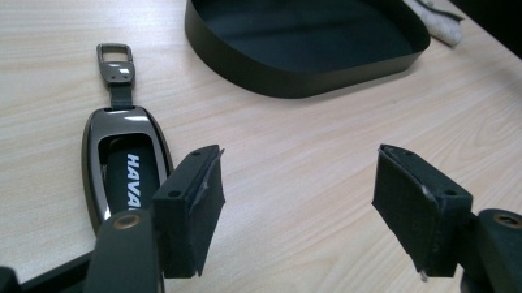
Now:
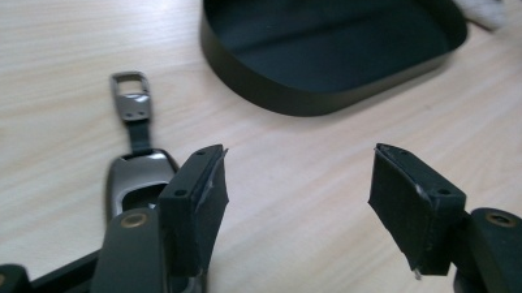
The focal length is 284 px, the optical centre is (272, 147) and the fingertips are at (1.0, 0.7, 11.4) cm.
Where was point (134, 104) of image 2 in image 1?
[118, 72]
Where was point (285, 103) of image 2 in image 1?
[264, 83]
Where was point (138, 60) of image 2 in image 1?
[124, 37]
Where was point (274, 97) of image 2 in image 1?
[254, 77]
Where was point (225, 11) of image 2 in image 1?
[211, 4]
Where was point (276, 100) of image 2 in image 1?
[256, 80]
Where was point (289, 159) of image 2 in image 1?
[262, 132]
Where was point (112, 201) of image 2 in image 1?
[91, 144]
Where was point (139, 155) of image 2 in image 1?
[120, 109]
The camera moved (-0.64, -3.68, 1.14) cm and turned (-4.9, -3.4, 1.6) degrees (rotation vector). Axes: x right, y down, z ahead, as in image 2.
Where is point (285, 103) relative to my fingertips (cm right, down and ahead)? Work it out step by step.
Same point in image 1: (264, 83)
Lens distortion: small
Without the rotation = (264, 83) rotated by (4.9, 3.4, -1.6) degrees = (279, 57)
Disparity in y = 57 - 103 = -46 px
Pixels from centre = 57 - 147 = -90 px
Depth = (focal length * move down - pixels from centre * move ahead) / disparity = (284 * (-3.68) - (-90) * 1.14) / (-46) = (-1045.12 - (-102.6)) / (-46) = -942.52 / (-46) = 20.5 cm
Right of the camera = (x - centre x) * depth / focal length = (285 - 272) * 20.5 / 284 = 0.9 cm
Down from the camera = (y - centre y) * depth / focal length = (103 - 147) * 20.5 / 284 = -3.2 cm
From the fingertips = (right, down, depth) - fingertips = (0.9, -3.2, 20.5) - (1.0, 0.7, 11.4) = (-0.1, -3.9, 9.1) cm
Between the fingers? no
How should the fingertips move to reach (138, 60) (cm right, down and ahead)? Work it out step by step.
Same point in image 1: (124, 37)
Lens distortion: small
Without the rotation = (124, 37) rotated by (4.9, 3.4, -1.6) degrees = (137, 16)
Disparity in y = 16 - 60 = -44 px
Pixels from centre = 16 - 147 = -131 px
Depth = (focal length * move down - pixels from centre * move ahead) / disparity = (284 * (-3.68) - (-131) * 1.14) / (-44) = (-1045.12 - (-149.34)) / (-44) = -895.78 / (-44) = 20.4 cm
Right of the camera = (x - centre x) * depth / focal length = (138 - 272) * 20.4 / 284 = -9.6 cm
Down from the camera = (y - centre y) * depth / focal length = (60 - 147) * 20.4 / 284 = -6.2 cm
From the fingertips = (right, down, depth) - fingertips = (-9.6, -6.2, 20.4) - (1.0, 0.7, 11.4) = (-10.6, -6.9, 9.0) cm
Between the fingers? no
